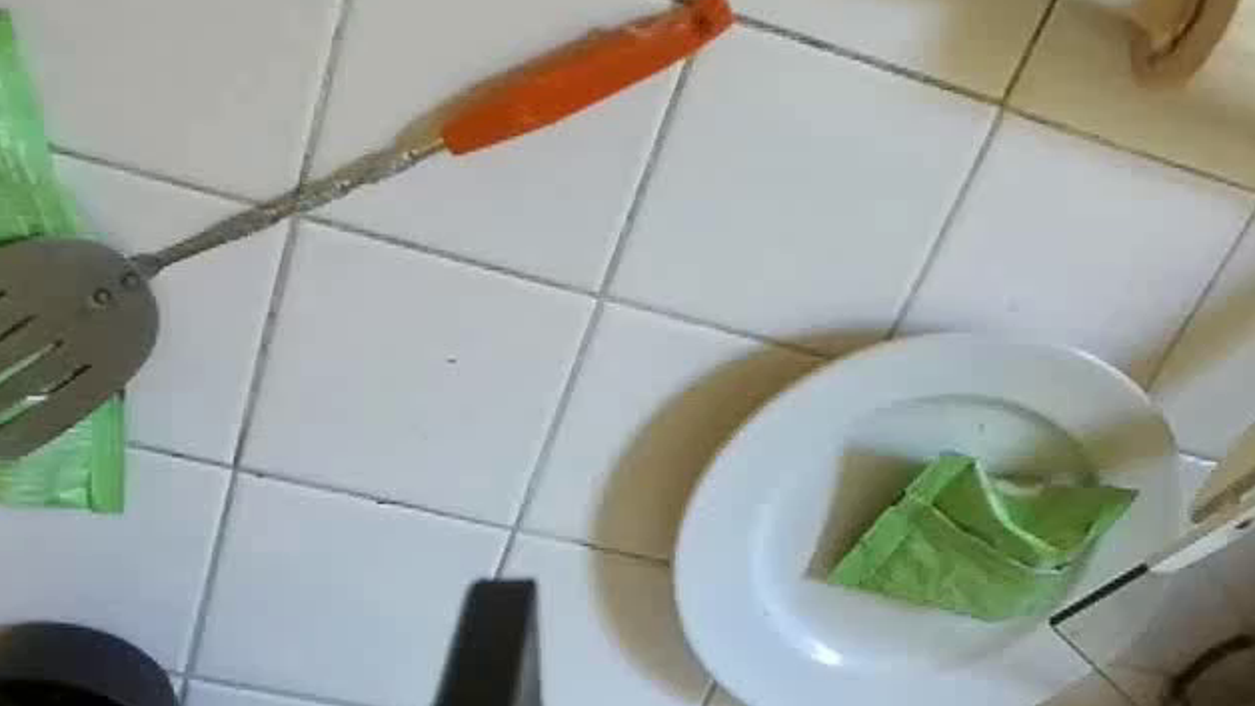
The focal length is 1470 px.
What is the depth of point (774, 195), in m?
0.519
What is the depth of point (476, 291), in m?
0.531
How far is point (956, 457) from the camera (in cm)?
55.8
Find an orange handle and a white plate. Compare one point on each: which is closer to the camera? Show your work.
Orange handle: at (628, 53), depth: about 47.4 cm
White plate: at (868, 667), depth: about 63.4 cm
Comparison: 47.4 < 63.4
Closer: orange handle
